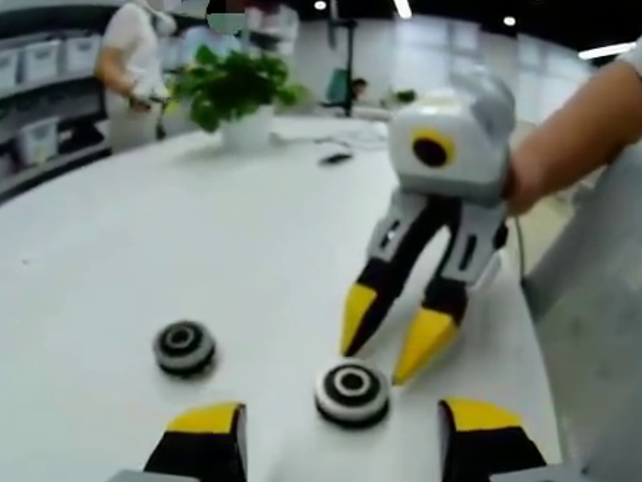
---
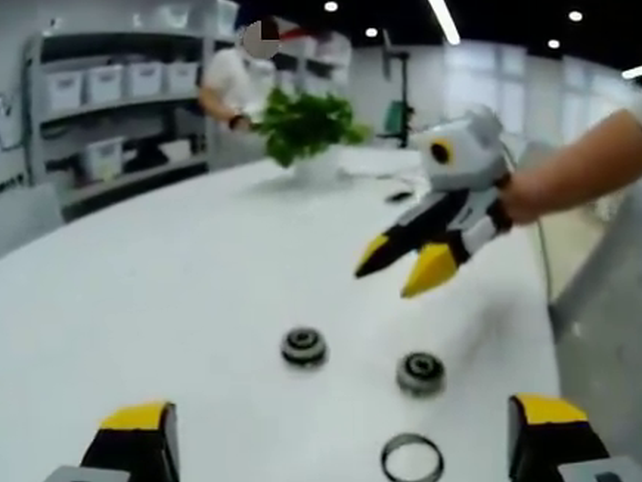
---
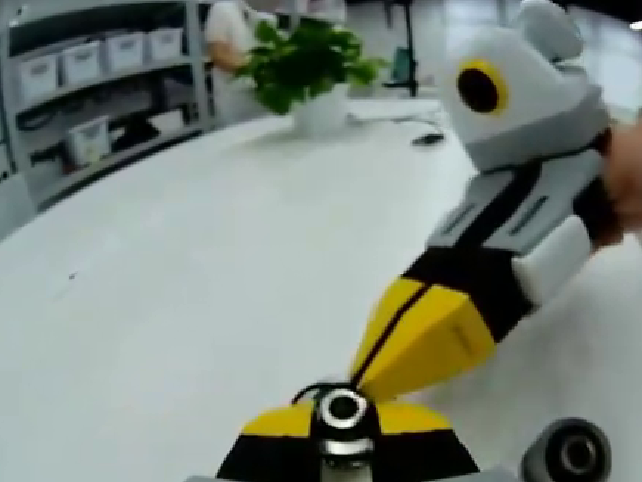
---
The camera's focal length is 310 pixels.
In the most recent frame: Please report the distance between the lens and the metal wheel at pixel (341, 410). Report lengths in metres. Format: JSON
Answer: {"value_m": 0.119}
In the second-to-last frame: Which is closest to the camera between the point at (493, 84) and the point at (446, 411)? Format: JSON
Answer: {"value": "point at (446, 411)"}
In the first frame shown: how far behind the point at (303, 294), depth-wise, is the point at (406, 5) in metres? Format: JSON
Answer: {"value_m": 3.436}
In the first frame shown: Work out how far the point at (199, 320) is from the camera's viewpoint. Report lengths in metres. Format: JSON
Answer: {"value_m": 0.226}
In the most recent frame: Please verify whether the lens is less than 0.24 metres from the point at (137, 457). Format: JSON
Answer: {"value": true}
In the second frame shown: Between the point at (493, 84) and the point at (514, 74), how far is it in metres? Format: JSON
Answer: {"value_m": 0.436}
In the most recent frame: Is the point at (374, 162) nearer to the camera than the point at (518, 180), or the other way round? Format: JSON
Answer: {"value": "point at (518, 180)"}
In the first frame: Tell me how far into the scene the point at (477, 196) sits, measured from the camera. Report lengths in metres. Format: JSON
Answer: {"value_m": 0.185}
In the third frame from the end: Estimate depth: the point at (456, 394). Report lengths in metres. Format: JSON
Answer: {"value_m": 0.167}
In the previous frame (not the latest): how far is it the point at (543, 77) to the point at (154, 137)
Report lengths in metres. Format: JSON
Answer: {"value_m": 5.534}
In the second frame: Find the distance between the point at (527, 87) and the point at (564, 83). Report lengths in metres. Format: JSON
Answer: {"value_m": 0.701}
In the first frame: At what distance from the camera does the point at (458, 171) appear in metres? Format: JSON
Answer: {"value_m": 0.174}
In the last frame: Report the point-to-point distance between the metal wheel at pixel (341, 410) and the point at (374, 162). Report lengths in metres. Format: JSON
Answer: {"value_m": 0.422}
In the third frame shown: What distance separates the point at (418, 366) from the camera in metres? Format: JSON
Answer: {"value_m": 0.094}
